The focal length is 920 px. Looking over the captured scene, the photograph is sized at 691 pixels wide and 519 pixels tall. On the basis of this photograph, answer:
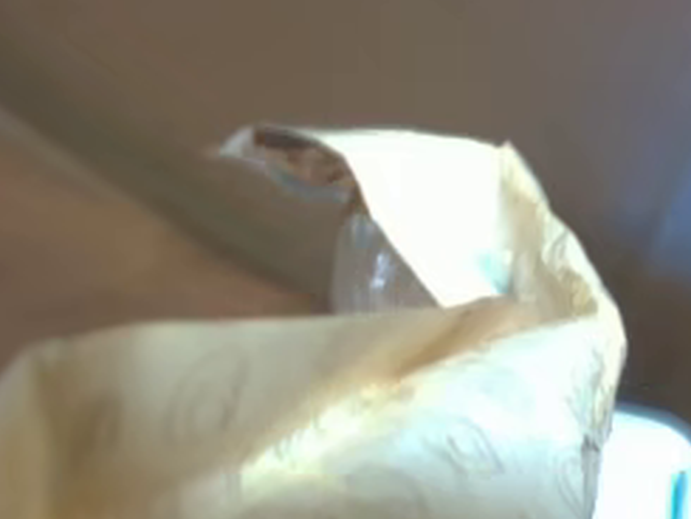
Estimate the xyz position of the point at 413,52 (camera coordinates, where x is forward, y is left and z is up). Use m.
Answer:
(0.332, -0.024, 0.073)

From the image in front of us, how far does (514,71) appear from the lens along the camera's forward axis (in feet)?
1.015

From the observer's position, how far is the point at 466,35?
0.312 metres

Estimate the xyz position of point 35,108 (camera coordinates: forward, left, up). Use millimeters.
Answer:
(543, 177, 85)

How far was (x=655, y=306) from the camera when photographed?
0.340 m

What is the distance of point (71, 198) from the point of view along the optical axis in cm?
51.9

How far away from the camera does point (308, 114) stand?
393 mm

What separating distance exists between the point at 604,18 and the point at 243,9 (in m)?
0.155

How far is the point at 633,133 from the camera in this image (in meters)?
0.296

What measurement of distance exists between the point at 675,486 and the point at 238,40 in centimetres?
24.4

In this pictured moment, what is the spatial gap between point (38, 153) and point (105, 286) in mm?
112

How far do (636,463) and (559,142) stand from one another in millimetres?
115

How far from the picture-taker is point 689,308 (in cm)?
33.0

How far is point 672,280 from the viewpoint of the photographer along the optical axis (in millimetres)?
327

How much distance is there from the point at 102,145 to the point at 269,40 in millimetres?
182

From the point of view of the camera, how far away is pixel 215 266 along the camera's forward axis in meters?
0.485

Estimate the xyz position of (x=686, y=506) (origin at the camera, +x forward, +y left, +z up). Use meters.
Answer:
(0.301, -0.117, -0.084)

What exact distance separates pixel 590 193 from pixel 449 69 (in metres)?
0.066
